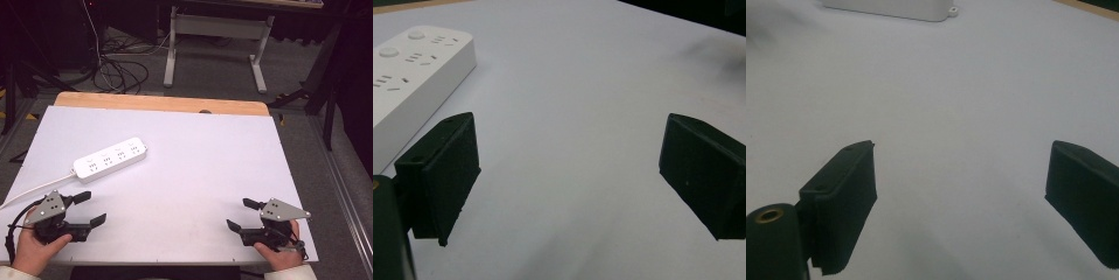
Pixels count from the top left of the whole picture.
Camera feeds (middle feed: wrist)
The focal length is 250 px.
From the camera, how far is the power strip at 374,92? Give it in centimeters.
The power strip at 374,92 sits about 16.8 centimeters away.
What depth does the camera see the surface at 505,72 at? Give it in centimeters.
I'd say 27.8 centimeters.
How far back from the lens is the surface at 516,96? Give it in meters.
It's 0.247 meters away.
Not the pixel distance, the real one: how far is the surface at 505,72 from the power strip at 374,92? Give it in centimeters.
Roughly 13.5 centimeters.
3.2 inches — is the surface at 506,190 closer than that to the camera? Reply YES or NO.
NO.
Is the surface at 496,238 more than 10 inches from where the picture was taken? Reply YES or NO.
NO.
